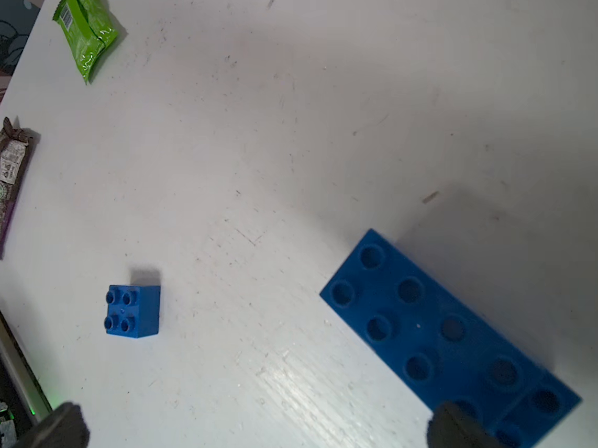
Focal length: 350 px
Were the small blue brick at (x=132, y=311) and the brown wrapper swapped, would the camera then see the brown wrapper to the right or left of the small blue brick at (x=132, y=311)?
Right.
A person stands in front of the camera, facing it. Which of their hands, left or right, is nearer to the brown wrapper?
Right.
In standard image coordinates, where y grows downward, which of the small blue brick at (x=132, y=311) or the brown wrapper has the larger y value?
The small blue brick.
